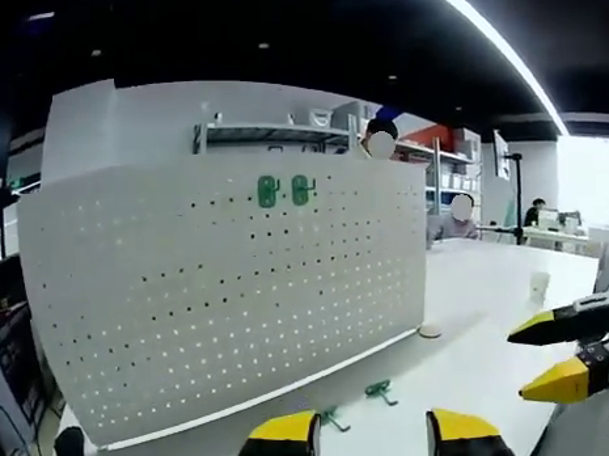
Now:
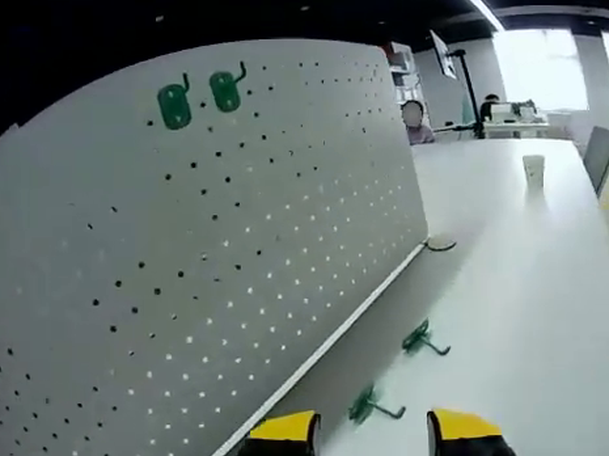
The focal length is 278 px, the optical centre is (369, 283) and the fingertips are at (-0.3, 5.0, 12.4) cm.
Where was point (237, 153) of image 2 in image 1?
[298, 234]
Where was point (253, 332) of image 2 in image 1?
[256, 352]
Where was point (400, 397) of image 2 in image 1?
[349, 420]
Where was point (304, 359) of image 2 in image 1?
[286, 384]
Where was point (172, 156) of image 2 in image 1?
[257, 224]
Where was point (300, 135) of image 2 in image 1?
[342, 231]
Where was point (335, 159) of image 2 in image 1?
[362, 252]
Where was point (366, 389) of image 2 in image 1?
[329, 408]
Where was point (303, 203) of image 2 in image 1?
[330, 278]
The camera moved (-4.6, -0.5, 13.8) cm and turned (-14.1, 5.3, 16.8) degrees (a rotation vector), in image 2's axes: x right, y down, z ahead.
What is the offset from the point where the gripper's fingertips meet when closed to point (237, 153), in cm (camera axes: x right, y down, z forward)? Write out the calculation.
Same point in image 1: (298, 234)
Lens distortion: too large to triangulate
Estimated depth ≈ 20.9 cm
Right of the camera ≈ -11.8 cm
Down from the camera ≈ -11.6 cm
From the fingertips = (right, down, depth) − fingertips = (-11.8, -11.6, 20.9) − (-0.3, 5.0, 12.4) = (-11.5, -16.6, 8.5) cm
Between the fingers? no
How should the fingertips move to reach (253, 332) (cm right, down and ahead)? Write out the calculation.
Same point in image 1: (256, 352)
Lens distortion: too large to triangulate
Estimated depth ≈ 25.5 cm
Right of the camera ≈ -11.5 cm
Down from the camera ≈ 4.8 cm
From the fingertips = (right, down, depth) − fingertips = (-11.5, 4.8, 25.5) − (-0.3, 5.0, 12.4) = (-11.2, -0.2, 13.1) cm
Between the fingers? no
